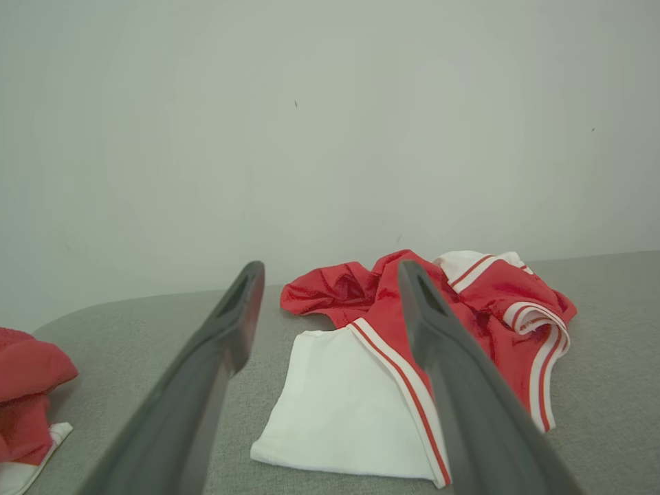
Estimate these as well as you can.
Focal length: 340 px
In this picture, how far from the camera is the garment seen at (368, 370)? 27.6 cm
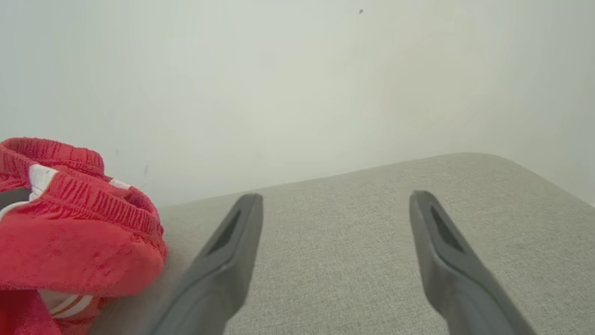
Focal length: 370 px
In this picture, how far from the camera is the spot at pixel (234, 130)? 63.8 cm
